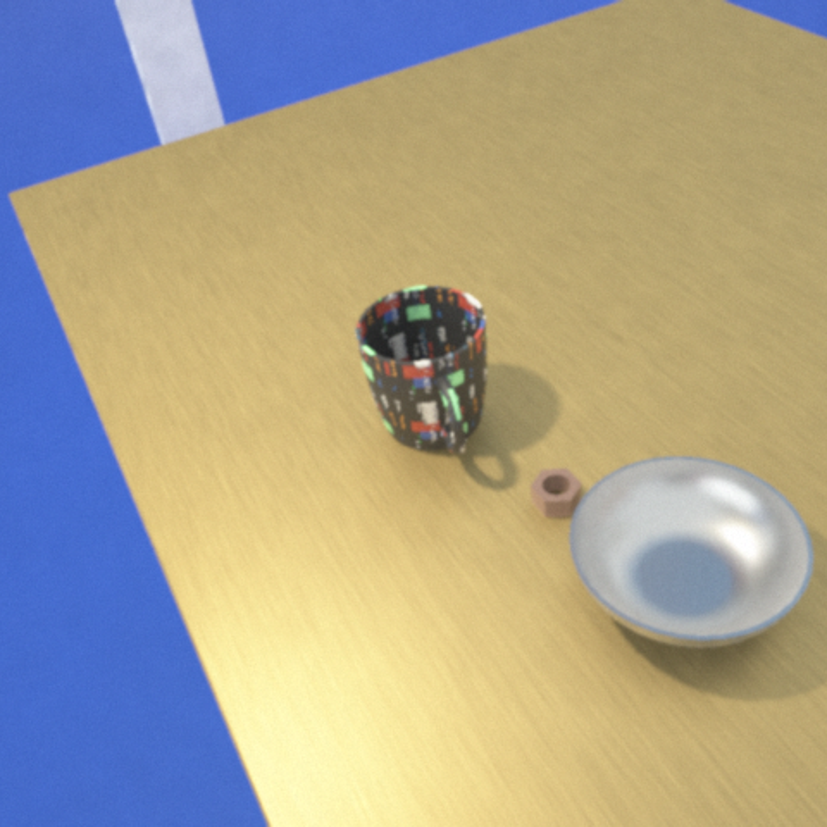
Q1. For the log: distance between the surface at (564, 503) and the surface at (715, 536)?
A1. approx. 11 centimeters

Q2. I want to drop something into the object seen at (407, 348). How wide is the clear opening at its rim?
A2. approx. 9 centimeters

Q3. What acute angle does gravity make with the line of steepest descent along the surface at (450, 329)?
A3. approx. 4°

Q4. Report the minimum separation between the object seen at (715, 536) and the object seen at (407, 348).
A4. approx. 10 centimeters

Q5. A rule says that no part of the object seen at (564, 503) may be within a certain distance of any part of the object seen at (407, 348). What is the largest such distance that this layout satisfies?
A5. approx. 6 centimeters

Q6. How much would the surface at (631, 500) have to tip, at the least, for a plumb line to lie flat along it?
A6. approx. 39°

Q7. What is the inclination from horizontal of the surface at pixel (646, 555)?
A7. approx. 1°

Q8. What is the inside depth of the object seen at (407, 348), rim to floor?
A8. approx. 9 centimeters

